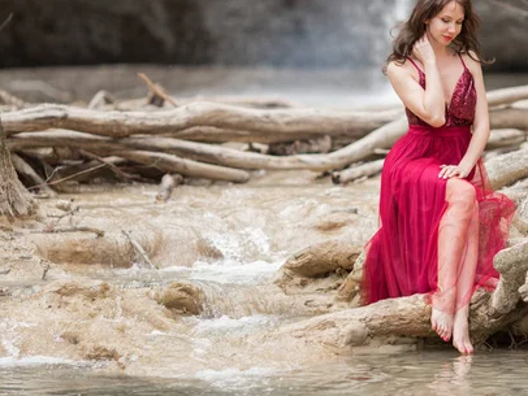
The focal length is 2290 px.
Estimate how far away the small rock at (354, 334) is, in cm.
1055.5
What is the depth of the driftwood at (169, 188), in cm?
1741.8
